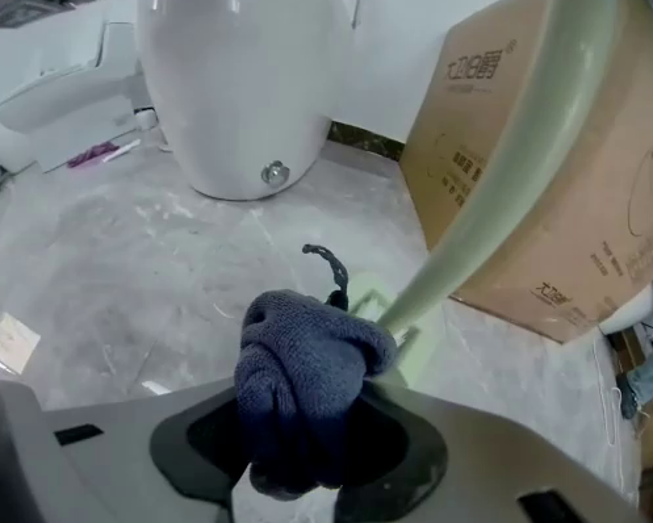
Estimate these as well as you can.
Which is at less depth: point (260, 183) or the bunched cloth near (300, 375)? bunched cloth near (300, 375)
How far is point (205, 188) from where the picture was taken (cm)? Just the number. 36.5
What's the depth of point (270, 284) in this frame (cm)? Just the number. 27.8
Need depth of point (272, 203) from the camera. Use cm. Just the number. 41.9
